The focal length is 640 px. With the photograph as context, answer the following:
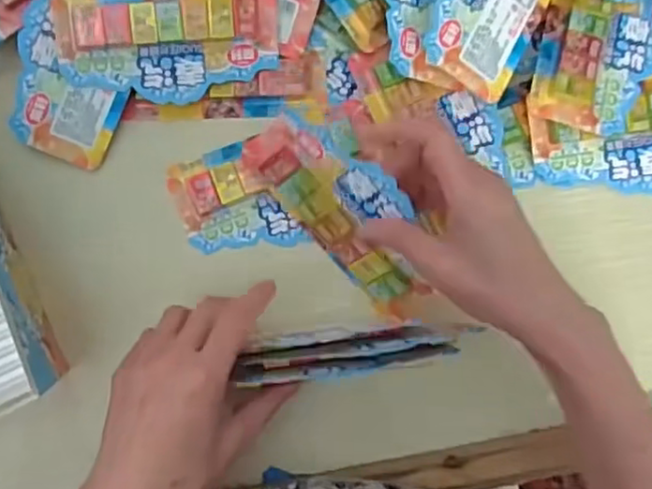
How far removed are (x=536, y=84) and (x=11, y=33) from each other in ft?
1.16

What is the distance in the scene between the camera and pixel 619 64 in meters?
0.47

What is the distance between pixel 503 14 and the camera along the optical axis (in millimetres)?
446

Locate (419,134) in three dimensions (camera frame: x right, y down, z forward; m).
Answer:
(0.047, -0.061, 0.354)

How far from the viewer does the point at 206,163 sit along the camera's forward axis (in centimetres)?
42.9

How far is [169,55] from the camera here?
0.41 m

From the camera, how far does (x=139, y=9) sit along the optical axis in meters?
0.39

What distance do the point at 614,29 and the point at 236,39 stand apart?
0.27m

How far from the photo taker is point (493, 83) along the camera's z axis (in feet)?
1.44

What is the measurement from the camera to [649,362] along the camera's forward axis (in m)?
0.47

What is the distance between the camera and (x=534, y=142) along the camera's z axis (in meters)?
0.46

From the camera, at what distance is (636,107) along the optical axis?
46.9 centimetres

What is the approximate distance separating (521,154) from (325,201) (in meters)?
0.15

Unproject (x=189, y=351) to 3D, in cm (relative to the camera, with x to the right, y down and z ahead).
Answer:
(-7.4, 5.6, 33.9)

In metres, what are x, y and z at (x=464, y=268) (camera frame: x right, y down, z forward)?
(0.069, 0.011, 0.353)

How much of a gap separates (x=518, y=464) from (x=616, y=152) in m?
0.22

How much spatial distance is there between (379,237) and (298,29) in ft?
0.52

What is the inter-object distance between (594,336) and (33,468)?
1.091 feet
